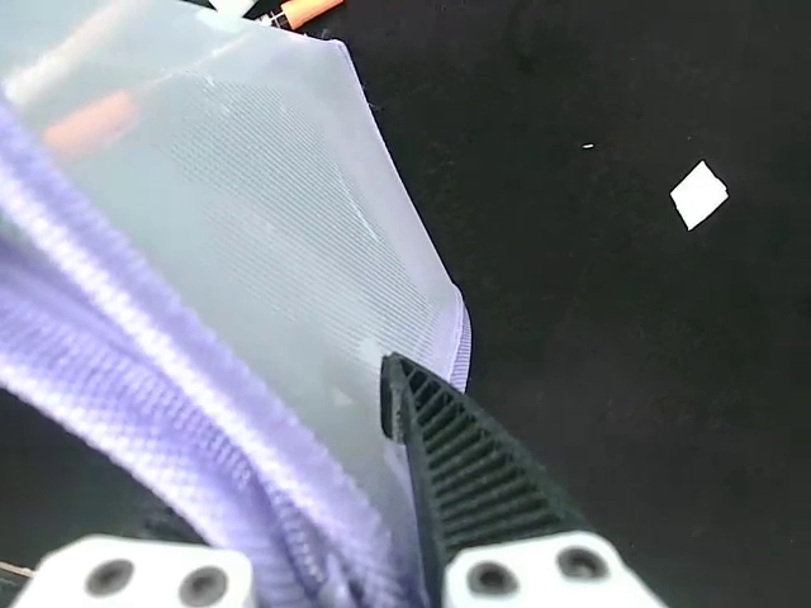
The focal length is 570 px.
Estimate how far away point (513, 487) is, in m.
0.093
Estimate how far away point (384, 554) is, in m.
0.103
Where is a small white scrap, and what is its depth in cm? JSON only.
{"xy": [700, 195], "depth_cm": 26.1}
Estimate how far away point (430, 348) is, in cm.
22.7
